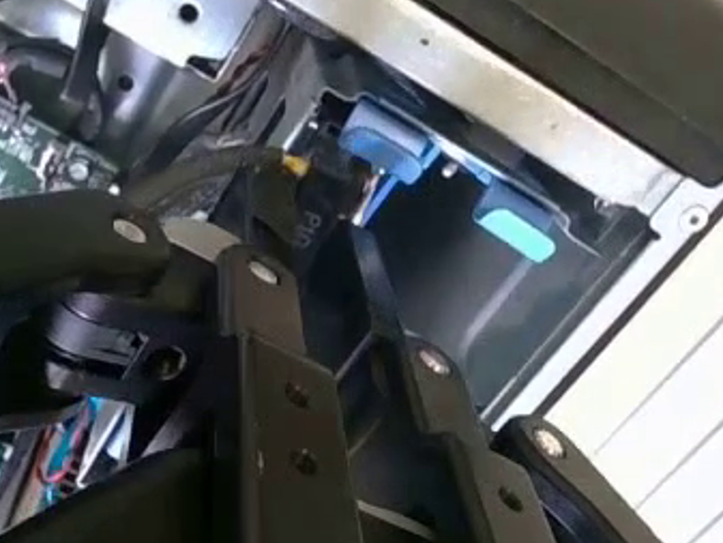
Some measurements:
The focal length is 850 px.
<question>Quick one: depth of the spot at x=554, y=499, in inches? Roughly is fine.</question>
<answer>4in</answer>
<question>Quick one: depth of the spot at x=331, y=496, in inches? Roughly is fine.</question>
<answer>3in</answer>
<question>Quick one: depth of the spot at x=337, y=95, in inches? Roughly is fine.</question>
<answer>6in</answer>
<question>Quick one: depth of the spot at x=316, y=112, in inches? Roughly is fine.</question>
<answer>6in</answer>
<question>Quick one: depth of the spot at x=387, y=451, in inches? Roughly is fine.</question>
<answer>4in</answer>
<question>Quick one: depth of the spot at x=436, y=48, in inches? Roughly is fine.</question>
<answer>6in</answer>
